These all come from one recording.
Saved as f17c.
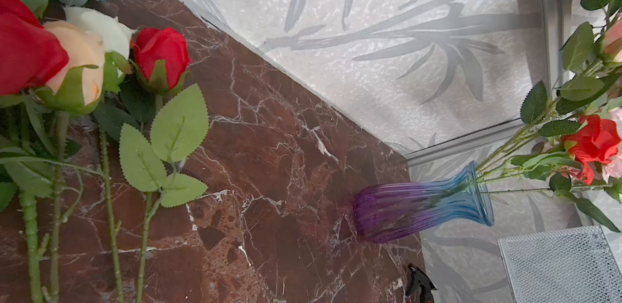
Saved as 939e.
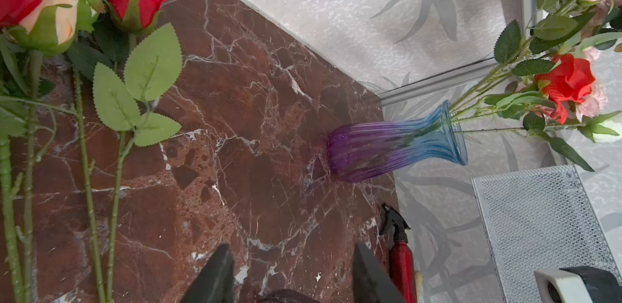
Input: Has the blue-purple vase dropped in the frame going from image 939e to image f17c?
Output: Yes.
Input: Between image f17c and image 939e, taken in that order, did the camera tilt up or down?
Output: Down.
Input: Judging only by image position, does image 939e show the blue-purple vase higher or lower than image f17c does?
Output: Higher.
